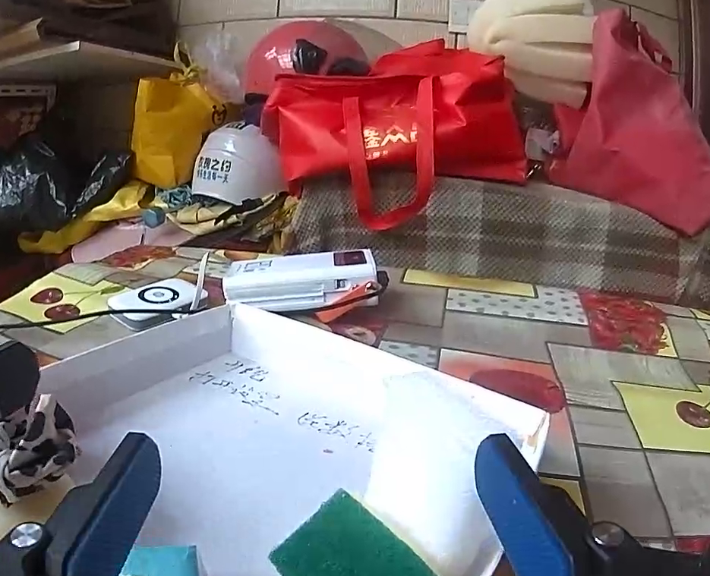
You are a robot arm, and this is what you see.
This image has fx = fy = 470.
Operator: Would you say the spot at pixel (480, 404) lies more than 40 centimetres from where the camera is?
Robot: no
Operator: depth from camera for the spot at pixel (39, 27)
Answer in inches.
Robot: The spot at pixel (39, 27) sits about 21.4 inches away.
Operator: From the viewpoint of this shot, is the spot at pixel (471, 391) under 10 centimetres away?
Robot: no
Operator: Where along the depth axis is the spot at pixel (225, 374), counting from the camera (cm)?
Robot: 32.5 centimetres.
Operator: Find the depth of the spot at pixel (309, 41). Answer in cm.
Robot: Maybe 76.2 centimetres.
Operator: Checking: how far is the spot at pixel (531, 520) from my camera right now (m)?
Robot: I'd say 0.081 metres.
